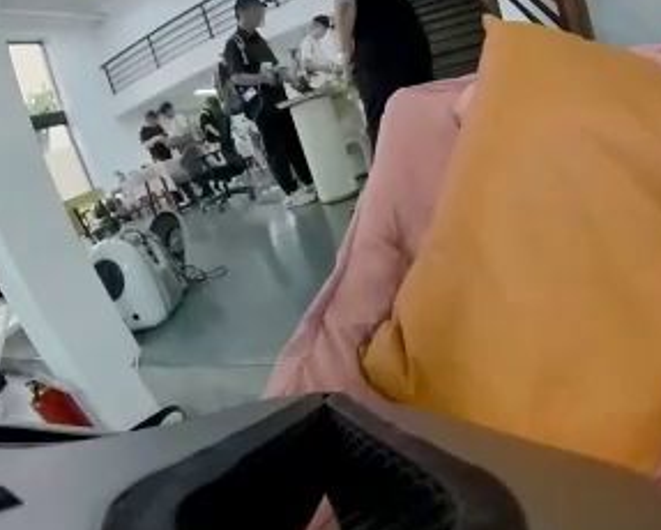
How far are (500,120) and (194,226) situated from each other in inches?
125.32

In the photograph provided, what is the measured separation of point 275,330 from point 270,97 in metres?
1.801

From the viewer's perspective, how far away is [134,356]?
1179 millimetres

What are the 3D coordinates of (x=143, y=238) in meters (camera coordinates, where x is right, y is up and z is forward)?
(-0.819, 0.104, 1.414)

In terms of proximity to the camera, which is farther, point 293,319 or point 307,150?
point 307,150

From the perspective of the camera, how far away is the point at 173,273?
1532 millimetres

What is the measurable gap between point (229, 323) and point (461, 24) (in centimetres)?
367.8

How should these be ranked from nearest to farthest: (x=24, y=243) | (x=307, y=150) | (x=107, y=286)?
(x=24, y=243) → (x=107, y=286) → (x=307, y=150)

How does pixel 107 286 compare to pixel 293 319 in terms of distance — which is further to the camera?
pixel 107 286

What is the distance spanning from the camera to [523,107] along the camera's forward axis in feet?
1.062

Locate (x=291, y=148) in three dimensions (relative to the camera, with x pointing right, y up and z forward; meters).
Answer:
(-0.290, 0.856, 2.453)

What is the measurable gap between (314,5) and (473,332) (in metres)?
6.353

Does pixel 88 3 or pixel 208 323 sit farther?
pixel 88 3

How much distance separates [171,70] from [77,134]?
2.314m

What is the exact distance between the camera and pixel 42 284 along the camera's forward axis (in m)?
0.892

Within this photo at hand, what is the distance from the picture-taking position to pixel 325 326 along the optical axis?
17.97 inches

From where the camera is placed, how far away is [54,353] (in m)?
0.959

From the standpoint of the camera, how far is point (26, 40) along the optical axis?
14.826 feet

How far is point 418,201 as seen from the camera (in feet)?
1.681

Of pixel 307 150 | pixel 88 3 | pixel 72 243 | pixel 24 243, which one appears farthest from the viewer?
pixel 88 3

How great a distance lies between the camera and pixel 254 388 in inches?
38.99

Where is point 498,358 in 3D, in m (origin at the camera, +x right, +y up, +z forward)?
(0.165, -0.094, 0.322)

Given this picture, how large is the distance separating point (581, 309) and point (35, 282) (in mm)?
1270
